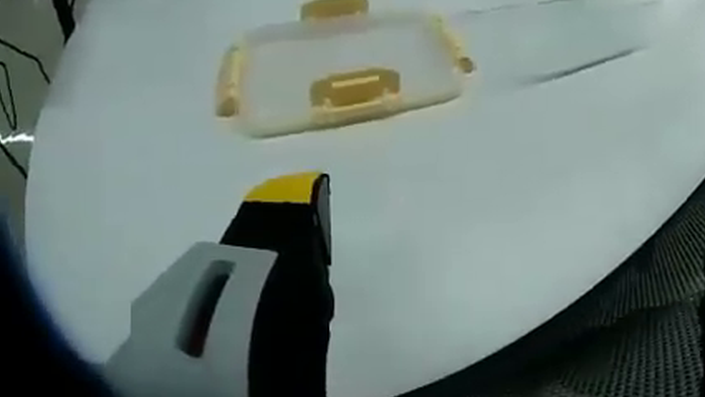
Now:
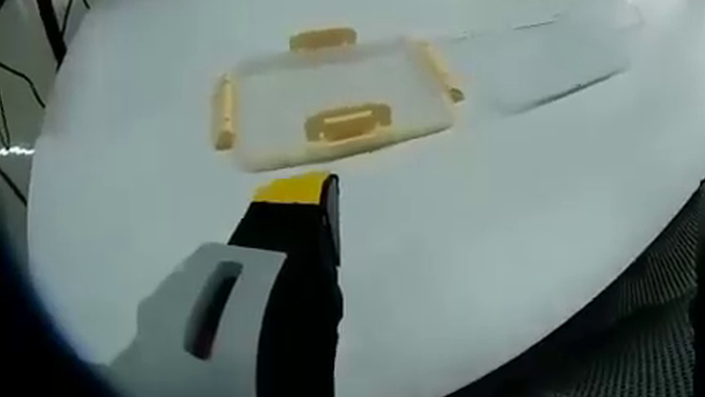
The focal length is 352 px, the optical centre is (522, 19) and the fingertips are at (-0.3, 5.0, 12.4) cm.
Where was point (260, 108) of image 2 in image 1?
[267, 74]
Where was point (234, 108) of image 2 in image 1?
[240, 74]
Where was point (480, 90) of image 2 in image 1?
[492, 62]
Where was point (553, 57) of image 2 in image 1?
[568, 32]
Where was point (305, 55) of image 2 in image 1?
[315, 24]
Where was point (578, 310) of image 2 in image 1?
[576, 298]
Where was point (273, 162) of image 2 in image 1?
[278, 129]
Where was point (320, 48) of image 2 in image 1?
[331, 17]
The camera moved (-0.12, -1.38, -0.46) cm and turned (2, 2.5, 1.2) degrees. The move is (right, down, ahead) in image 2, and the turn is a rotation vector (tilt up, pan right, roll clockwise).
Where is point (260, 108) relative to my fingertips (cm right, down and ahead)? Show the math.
In image 1: (267, 74)
Lens distortion: too large to triangulate
Depth by eye ≈ 20.8 cm
Right of the camera ≈ -20.1 cm
Down from the camera ≈ 6.8 cm
From the fingertips = (right, down, depth) - fingertips = (-20.1, 6.8, 20.8) - (-0.3, 5.0, 12.4) = (-19.8, 1.8, 8.4) cm
If I closed now, would that point be between the fingertips? no
